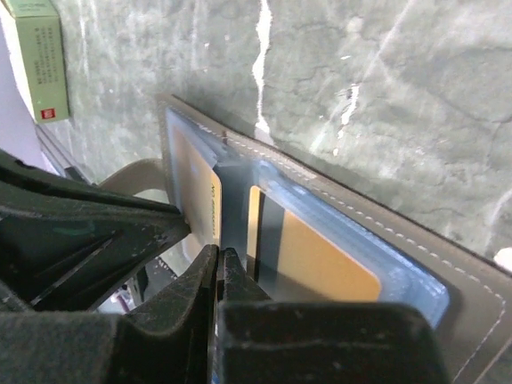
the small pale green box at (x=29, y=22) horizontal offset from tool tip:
0.15m to the left
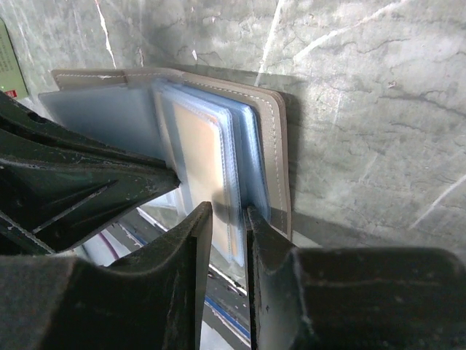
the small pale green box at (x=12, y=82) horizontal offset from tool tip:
0.29m to the left
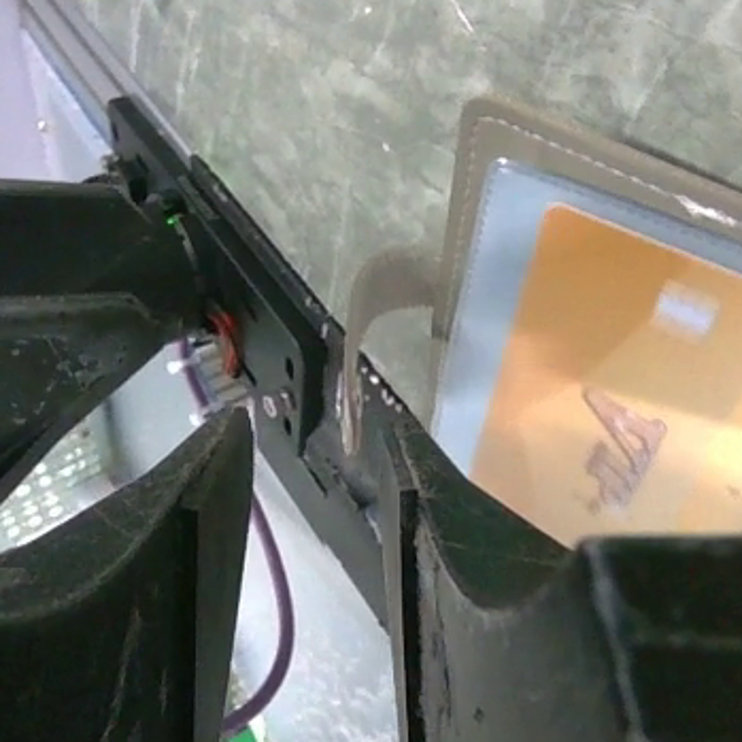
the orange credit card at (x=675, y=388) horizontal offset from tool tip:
0.06m to the right
